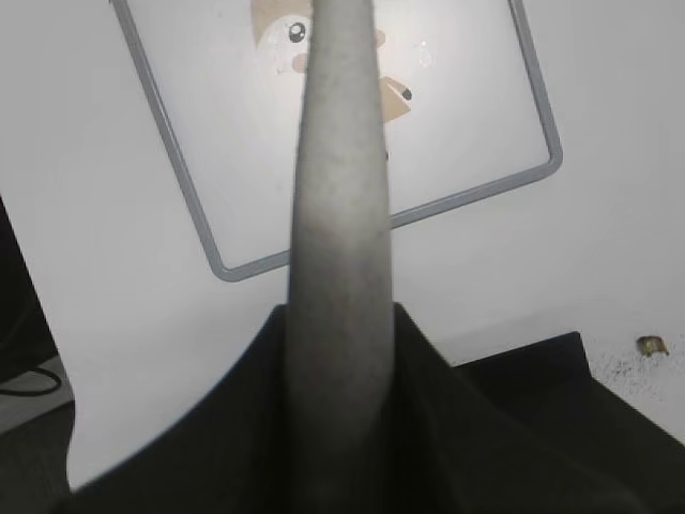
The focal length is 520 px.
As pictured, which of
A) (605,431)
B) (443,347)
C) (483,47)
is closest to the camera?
(605,431)

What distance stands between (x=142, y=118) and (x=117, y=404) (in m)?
0.181

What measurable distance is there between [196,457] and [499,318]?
296 mm

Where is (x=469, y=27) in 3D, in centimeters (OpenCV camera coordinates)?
(7.2, -12.1, 30.4)

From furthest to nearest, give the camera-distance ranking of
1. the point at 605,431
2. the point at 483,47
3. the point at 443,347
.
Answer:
1. the point at 443,347
2. the point at 483,47
3. the point at 605,431

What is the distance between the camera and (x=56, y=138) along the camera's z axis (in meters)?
0.314

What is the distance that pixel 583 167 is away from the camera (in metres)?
0.321

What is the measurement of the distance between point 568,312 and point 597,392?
50 mm

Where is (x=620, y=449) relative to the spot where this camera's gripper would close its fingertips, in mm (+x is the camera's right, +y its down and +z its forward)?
(136, 78, 138)

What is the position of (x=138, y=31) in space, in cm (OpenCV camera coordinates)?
(-11.8, -11.8, 30.3)

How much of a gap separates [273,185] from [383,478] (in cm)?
24.8

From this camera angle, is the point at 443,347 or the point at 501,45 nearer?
the point at 501,45

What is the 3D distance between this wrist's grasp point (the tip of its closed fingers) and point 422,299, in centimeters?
21.9

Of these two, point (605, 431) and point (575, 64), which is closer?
point (605, 431)

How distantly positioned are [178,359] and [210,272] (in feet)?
0.199

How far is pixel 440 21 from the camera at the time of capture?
11.94 inches

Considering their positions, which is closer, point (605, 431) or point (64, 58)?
point (605, 431)

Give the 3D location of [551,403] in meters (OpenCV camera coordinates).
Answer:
(0.125, 0.100, 0.319)

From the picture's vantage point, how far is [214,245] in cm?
32.1

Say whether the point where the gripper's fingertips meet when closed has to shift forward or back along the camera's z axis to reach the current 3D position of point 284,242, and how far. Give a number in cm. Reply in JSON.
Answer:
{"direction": "forward", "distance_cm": 20.1}

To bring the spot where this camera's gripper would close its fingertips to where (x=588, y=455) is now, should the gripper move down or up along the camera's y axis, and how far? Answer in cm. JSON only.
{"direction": "down", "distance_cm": 8.3}

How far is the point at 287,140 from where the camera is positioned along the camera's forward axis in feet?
1.024

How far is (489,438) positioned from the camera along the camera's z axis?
2.76 inches

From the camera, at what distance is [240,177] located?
31.5 centimetres

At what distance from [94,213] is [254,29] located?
146mm

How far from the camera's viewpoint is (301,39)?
0.303 metres

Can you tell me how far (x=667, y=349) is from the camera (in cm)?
33.9
